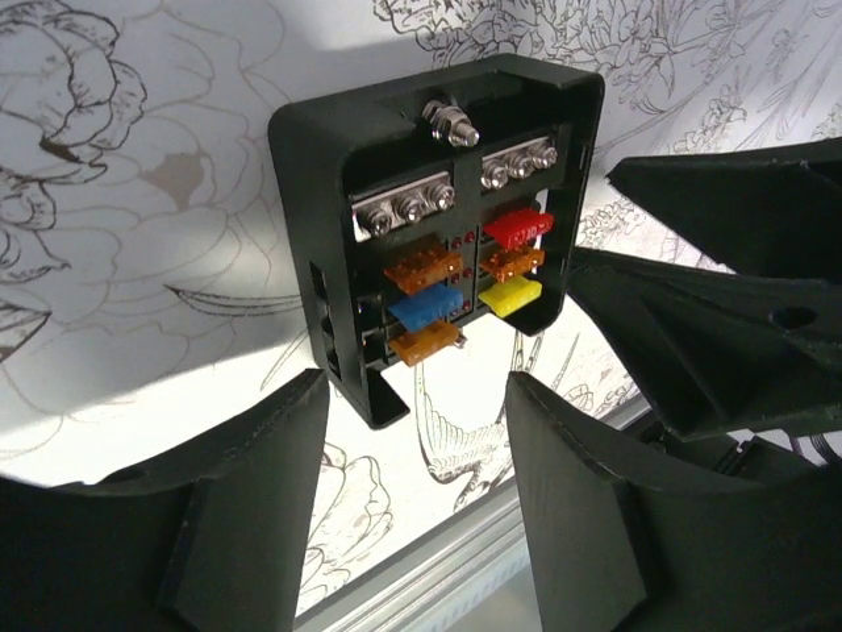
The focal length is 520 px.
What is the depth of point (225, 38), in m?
0.106
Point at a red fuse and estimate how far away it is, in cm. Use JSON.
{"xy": [519, 227], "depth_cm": 14.9}
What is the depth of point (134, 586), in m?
0.056
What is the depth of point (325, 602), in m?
0.269
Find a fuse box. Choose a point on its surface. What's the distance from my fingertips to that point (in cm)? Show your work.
Where the fingertips would meet: pixel (400, 380), depth ≈ 15.0 cm
Fuse box: pixel (413, 178), depth ≈ 12.5 cm
Forward = object depth - fingertip depth = 12.5 - 15.0 = -2.5 cm
Right of the fingertips ≈ 0.4 cm
Down from the fingertips ≈ -5.2 cm
Total distance = √(forward² + right² + down²) = √((-2.5)² + 0.4² + (-5.2)²) = 5.8 cm
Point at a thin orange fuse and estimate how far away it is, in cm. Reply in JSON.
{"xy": [504, 263], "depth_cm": 15.6}
